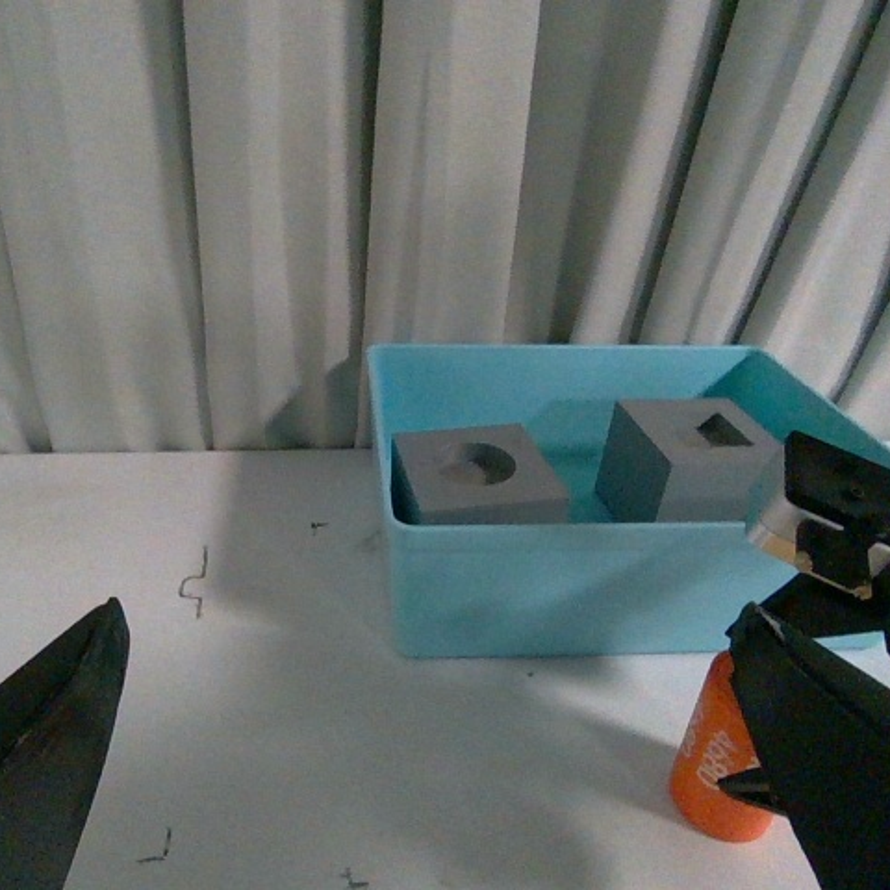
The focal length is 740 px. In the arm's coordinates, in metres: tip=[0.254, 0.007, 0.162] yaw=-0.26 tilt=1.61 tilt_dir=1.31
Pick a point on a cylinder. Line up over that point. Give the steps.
Cylinder: at (716, 768)
Going straight down, the gripper lands: below the picture
Gap right in the picture ≈ 0.162 m
Gap up in the picture ≈ 0.142 m
Picture right, in the arm's axes = (cos(yaw), sin(yaw)) = (cos(-0.26), sin(-0.26)) = (0.966, -0.257)
Picture up, in the arm's axes = (-sin(yaw), cos(yaw)) = (0.257, 0.966)
Move = gap right · picture right + gap up · picture up = 0.162 · (0.966, -0.257) + 0.142 · (0.257, 0.966) = (0.193, 0.096) m
New position = tip + move = (0.254, 0.007) + (0.193, 0.096) = (0.447, 0.103) m
Length of the move = √(0.193² + 0.096²) = 0.216 m
Lined up before the move (within 0.02 m)? 0.216 ≥ 0.02, so no
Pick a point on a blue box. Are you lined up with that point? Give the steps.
Blue box: at (570, 577)
Going straight down, the gripper lands: below the picture
Gap right in the picture ≈ 0.117 m
Gap up in the picture ≈ 0.239 m
Picture right, in the arm's axes = (cos(yaw), sin(yaw)) = (cos(-0.26), sin(-0.26)) = (0.966, -0.257)
Picture up, in the arm's axes = (-sin(yaw), cos(yaw)) = (0.257, 0.966)
Move = gap right · picture right + gap up · picture up = 0.117 · (0.966, -0.257) + 0.239 · (0.257, 0.966) = (0.174, 0.201) m
New position = tip + move = (0.254, 0.007) + (0.174, 0.201) = (0.428, 0.208) m
Length of the move = √(0.174² + 0.201²) = 0.266 m
Lined up (within 0.02 m)? 0.266 ≥ 0.02, so no
